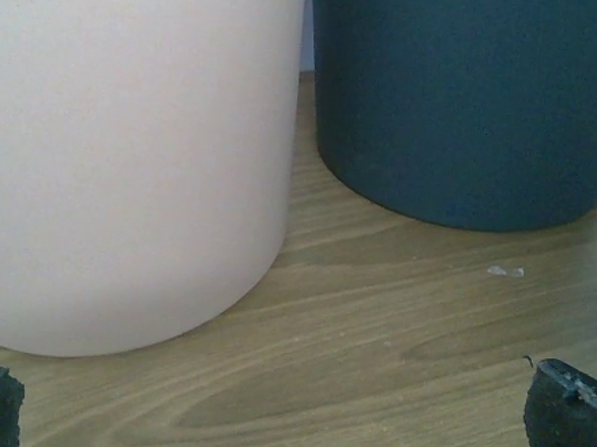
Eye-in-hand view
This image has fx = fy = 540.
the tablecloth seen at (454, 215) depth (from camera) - Not found
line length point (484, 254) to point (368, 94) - 4.0 inches
